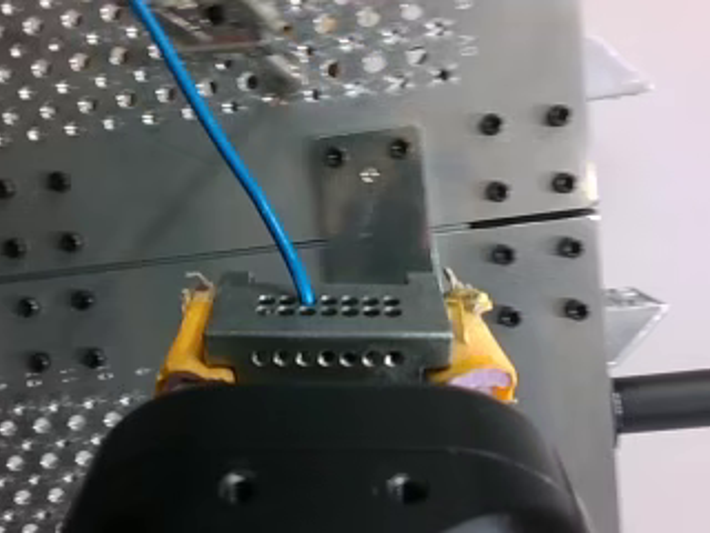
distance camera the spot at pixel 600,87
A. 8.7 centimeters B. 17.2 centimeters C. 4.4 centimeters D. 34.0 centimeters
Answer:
D
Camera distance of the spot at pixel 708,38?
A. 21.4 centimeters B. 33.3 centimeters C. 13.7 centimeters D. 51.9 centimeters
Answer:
B
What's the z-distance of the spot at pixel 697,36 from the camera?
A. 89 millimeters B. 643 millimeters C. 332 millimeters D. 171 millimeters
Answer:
C
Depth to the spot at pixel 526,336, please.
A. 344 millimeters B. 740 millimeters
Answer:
A
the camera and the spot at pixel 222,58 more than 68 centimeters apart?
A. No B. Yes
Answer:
A
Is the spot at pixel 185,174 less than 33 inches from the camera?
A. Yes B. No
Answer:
A
